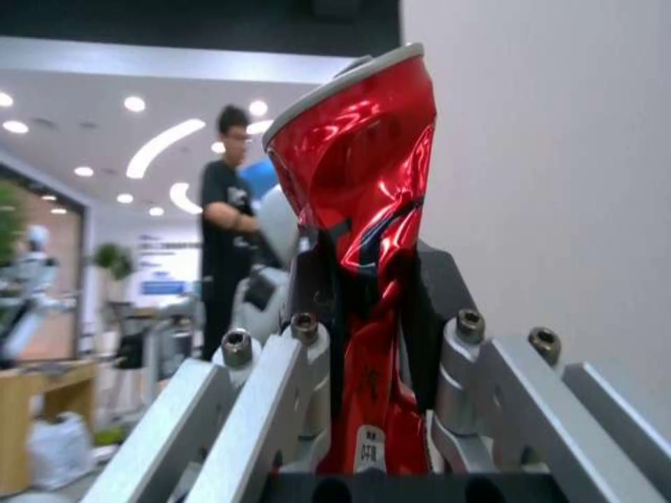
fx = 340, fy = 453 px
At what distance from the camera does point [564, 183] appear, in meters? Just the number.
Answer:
0.76
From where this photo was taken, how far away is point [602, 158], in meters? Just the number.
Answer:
0.66
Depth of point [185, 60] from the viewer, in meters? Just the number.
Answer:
3.91
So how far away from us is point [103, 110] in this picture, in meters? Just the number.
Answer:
4.24
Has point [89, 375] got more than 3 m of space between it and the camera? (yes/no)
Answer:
No.
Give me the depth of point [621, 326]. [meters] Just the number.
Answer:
0.64
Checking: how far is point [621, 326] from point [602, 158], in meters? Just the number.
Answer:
0.25
